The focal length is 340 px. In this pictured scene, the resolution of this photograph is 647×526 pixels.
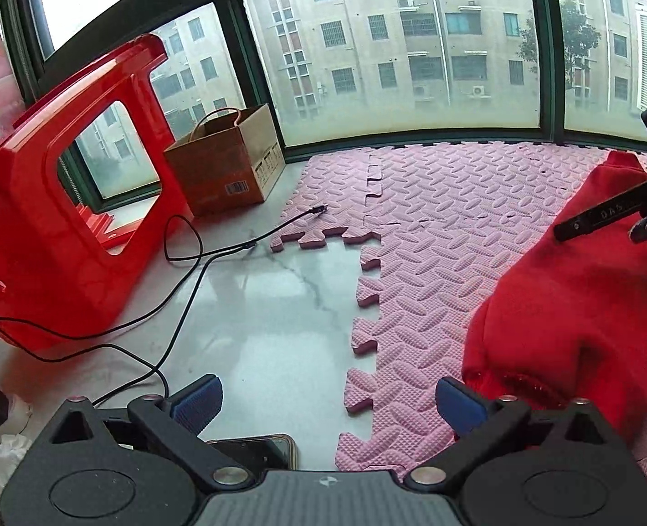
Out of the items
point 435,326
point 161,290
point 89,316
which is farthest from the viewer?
point 161,290

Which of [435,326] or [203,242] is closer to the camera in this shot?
[435,326]

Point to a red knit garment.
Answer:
(587,295)

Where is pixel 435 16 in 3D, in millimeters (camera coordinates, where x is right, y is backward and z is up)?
(208, -497, 480)

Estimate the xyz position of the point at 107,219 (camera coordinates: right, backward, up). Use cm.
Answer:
(-56.1, -74.9, 12.7)

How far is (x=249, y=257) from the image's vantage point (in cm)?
44.0

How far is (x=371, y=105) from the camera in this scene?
0.64m

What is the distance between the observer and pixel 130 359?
327 mm

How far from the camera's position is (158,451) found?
0.225 ft

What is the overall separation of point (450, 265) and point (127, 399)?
0.36m

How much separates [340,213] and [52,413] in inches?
18.00

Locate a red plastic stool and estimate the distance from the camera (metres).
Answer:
(54, 213), 0.294 metres

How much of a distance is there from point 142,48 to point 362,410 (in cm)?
69.3

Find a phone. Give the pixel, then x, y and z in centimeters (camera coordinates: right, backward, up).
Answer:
[255, 450], at (-5.0, -21.2, -13.2)

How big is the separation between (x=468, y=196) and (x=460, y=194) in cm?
1.2

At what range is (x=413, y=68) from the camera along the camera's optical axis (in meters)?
0.58

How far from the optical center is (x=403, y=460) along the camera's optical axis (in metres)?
0.18

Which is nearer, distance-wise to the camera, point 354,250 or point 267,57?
point 354,250

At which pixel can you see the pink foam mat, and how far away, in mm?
[437, 231], 377 mm

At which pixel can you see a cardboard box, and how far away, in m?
(228, 167), 0.534 m

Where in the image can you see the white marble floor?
[264,322]

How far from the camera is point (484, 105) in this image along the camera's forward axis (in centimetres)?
59.1

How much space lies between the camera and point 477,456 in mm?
60
